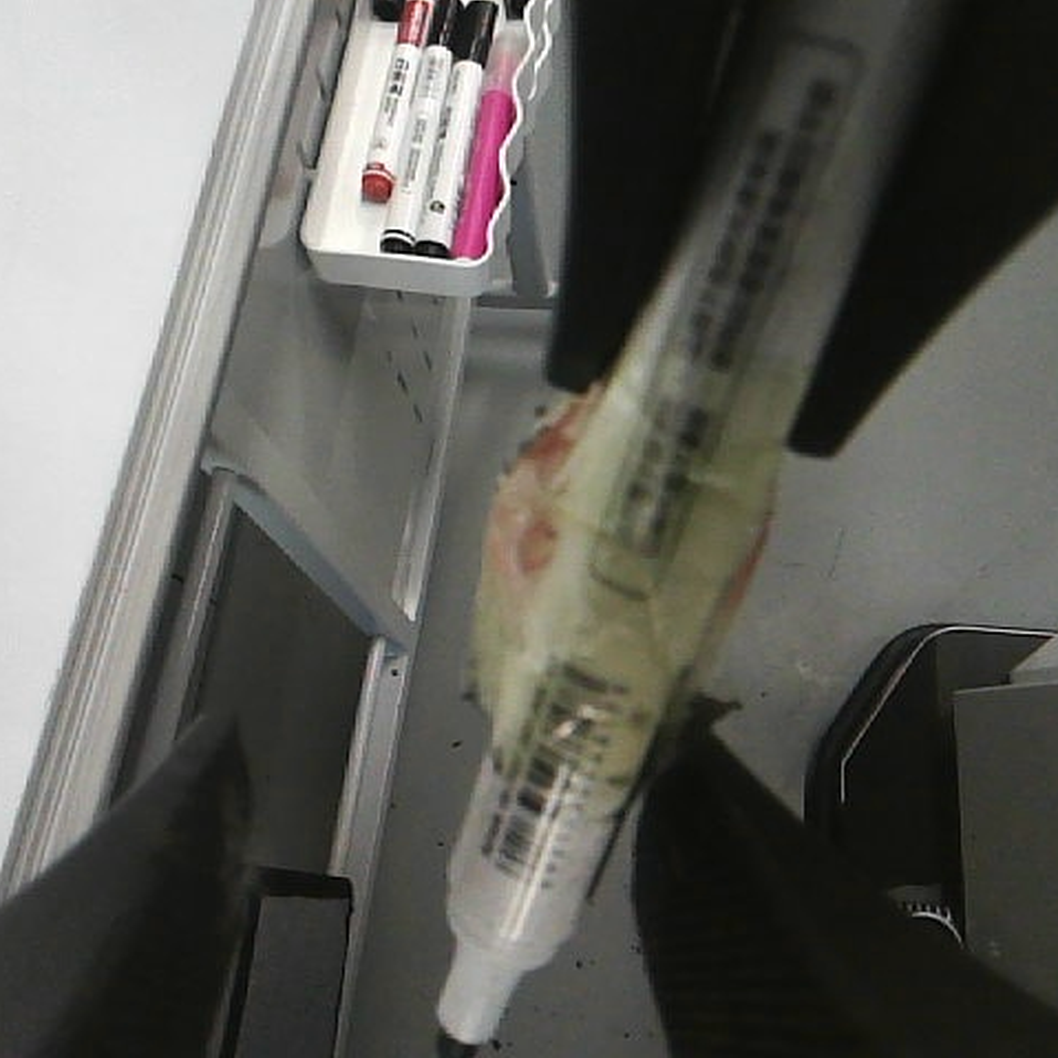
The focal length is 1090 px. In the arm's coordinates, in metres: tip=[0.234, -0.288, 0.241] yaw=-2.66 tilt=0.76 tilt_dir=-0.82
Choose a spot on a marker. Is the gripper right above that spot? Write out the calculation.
Marker: at (626, 553)
Where the gripper would land: (443, 793)
Error right in the image ≈ 0.022 m
Error up in the image ≈ 0.017 m
Image right, in the arm's axes = (cos(yaw), sin(yaw)) = (cos(-2.66), sin(-2.66)) = (-0.886, -0.463)
Image up, in the arm's axes = (-sin(yaw), cos(yaw)) = (0.463, -0.886)
Move = error right * image right + error up * image up = 0.022 * (-0.886, -0.463) + 0.017 * (0.463, -0.886) = (-0.012, -0.025) m
Target = tip + move = (0.234, -0.288) + (-0.012, -0.025) = (0.222, -0.313) m
Length of the move = sqrt((-0.012)^2 + (-0.025)^2) = 0.028 m
Lined up (within 0.02 m)? 0.028 >= 0.02, so no
